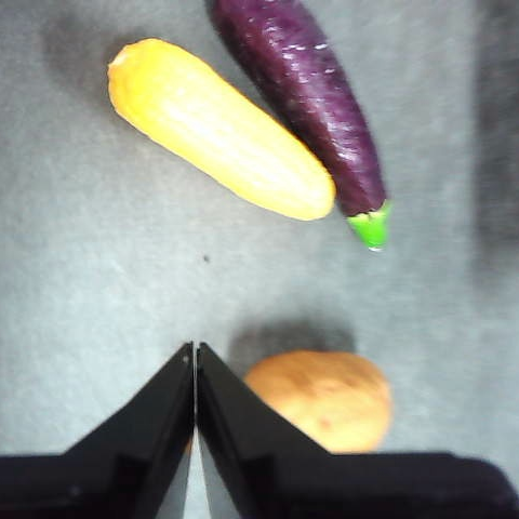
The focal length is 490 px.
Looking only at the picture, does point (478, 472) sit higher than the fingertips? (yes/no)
no

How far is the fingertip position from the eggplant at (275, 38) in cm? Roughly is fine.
17

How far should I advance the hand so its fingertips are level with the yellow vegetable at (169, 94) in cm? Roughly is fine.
11

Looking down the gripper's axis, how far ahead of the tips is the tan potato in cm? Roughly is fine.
10

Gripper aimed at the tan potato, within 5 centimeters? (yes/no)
no

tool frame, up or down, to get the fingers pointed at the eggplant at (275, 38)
up

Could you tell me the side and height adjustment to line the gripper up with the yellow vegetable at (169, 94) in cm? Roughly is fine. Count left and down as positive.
[1, -6]

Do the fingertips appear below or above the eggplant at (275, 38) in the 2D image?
below

